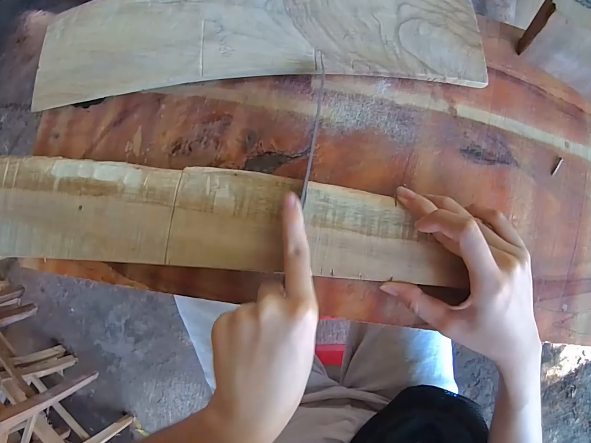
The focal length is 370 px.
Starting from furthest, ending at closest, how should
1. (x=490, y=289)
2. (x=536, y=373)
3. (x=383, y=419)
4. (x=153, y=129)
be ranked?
(x=383, y=419) > (x=153, y=129) > (x=536, y=373) > (x=490, y=289)

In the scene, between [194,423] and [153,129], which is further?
[153,129]

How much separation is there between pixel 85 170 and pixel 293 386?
0.270 metres

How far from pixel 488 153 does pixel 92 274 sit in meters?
0.386

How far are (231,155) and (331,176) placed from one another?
0.290 ft

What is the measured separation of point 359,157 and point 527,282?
16.8 cm

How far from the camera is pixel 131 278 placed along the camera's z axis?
12.12 inches

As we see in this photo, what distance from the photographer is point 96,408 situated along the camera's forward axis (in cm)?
116.6

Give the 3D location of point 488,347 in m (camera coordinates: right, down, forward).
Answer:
(0.145, 0.087, 0.234)

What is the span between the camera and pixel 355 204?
0.277 meters

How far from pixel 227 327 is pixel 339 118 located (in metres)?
0.199

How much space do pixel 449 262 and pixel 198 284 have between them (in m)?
0.208

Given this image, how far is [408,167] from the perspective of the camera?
30.0 centimetres

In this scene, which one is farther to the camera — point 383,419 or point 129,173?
point 383,419

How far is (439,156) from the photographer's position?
300mm

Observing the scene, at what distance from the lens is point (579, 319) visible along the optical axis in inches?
10.37

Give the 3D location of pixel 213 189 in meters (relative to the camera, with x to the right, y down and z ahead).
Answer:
(-0.065, -0.027, 0.289)

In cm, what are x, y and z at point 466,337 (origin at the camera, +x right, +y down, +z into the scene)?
(12.7, 8.0, 23.9)

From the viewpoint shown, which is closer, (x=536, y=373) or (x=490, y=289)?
(x=490, y=289)

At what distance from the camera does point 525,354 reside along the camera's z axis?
229 millimetres

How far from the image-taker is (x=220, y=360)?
21.3 centimetres

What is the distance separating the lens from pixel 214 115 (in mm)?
323

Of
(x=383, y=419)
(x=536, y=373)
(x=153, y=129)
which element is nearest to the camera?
(x=536, y=373)
